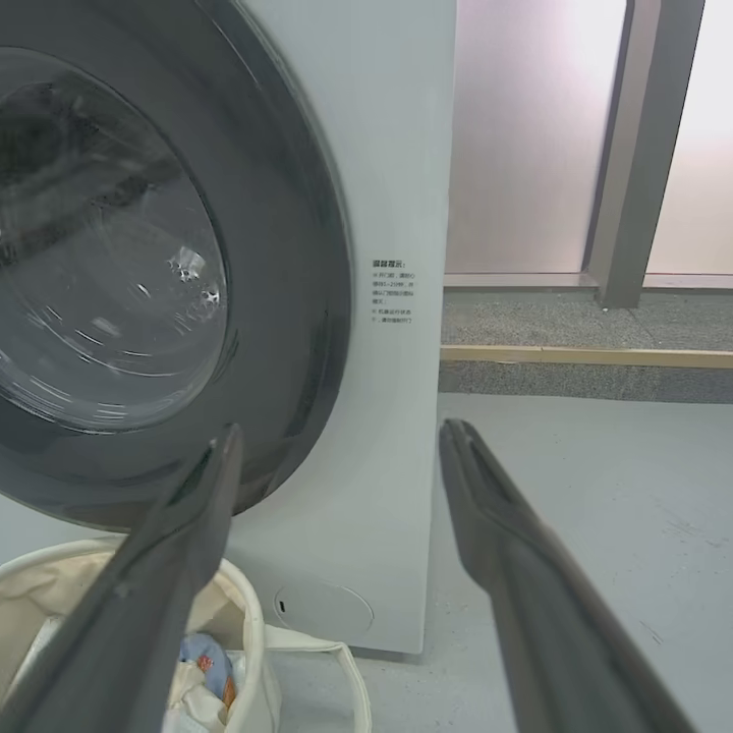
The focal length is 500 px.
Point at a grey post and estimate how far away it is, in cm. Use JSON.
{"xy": [633, 144], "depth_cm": 100.3}
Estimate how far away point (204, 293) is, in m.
0.419
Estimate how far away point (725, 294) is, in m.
1.172
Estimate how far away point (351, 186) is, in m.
0.331
